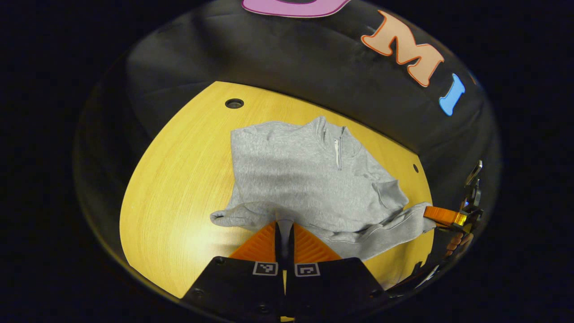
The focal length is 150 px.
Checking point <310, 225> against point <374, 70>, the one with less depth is point <310, 225>.
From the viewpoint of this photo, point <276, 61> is 33.0cm away.
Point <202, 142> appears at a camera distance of 26.9cm.
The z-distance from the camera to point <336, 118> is 46.6cm.
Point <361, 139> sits 44.3cm from the camera.
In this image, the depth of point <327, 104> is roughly 46.5cm.
